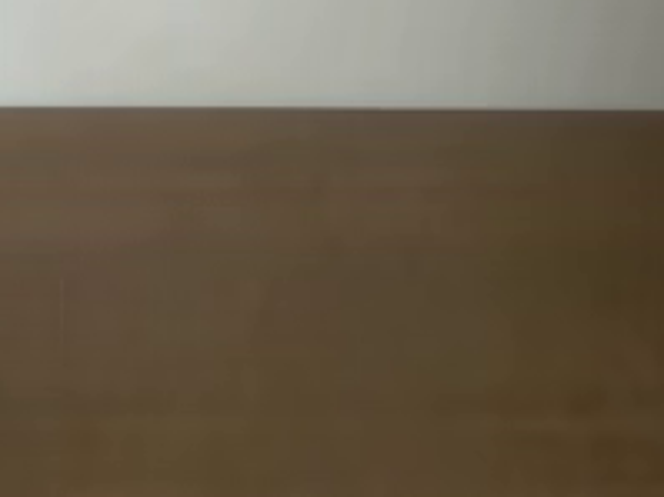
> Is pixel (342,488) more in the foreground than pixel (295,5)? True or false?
true
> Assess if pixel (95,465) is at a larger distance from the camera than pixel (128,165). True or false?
false
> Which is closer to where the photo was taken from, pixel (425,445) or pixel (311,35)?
pixel (425,445)
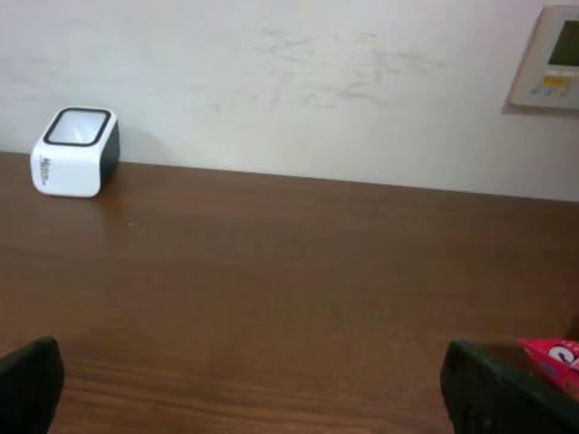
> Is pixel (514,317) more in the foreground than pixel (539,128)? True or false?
true
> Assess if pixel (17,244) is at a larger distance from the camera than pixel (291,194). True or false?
false
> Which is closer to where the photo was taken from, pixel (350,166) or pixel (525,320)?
pixel (525,320)
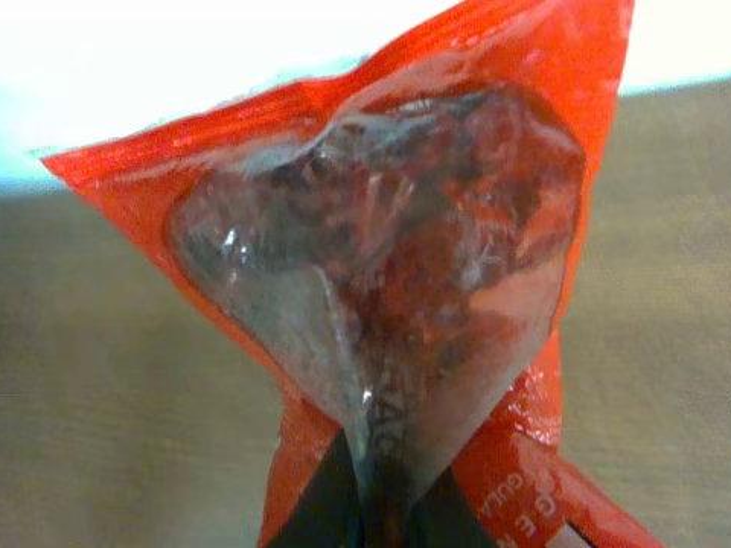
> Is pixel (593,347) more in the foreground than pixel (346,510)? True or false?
false
